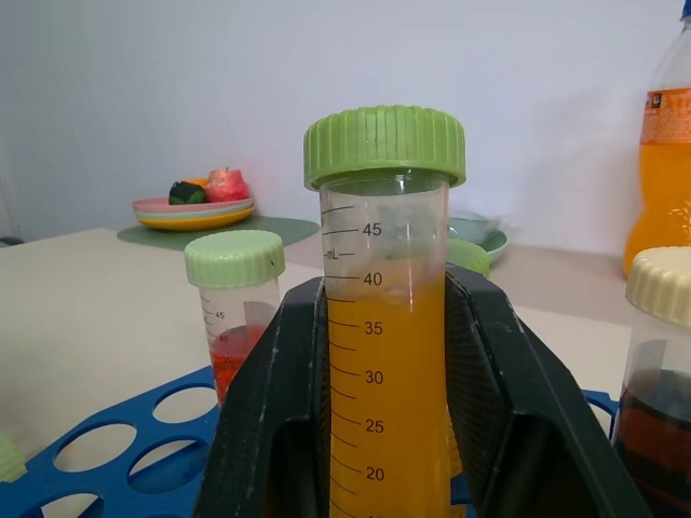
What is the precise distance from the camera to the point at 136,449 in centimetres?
15.6

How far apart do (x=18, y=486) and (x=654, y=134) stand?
0.48m

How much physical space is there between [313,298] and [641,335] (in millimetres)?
90

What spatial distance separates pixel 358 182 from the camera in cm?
8.0

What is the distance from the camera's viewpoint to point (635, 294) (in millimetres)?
111

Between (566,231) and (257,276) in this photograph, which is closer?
(257,276)

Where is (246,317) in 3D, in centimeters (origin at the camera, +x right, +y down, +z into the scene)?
(-3.3, 2.1, 14.9)

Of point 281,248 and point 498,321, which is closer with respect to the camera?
point 498,321

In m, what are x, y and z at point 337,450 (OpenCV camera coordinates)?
(-0.001, 0.041, 0.090)

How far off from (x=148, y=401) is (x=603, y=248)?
1.632ft

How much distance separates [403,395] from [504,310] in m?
0.03

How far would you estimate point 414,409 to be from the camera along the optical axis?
0.278 feet

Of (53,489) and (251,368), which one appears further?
(53,489)

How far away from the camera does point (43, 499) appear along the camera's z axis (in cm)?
13.6

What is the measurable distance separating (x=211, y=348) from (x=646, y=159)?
0.41 m

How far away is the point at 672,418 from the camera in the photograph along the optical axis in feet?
0.36

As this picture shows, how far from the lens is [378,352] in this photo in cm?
8.3

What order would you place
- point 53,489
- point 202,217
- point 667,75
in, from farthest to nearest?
point 202,217 > point 667,75 > point 53,489

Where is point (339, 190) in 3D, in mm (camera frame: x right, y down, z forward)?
(0, -13, 82)

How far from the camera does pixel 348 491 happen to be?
9.0 centimetres

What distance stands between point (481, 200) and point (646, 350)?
46.4cm

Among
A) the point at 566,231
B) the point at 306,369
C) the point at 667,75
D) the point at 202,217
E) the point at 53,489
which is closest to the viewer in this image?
the point at 306,369

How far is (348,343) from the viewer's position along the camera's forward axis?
0.09 meters
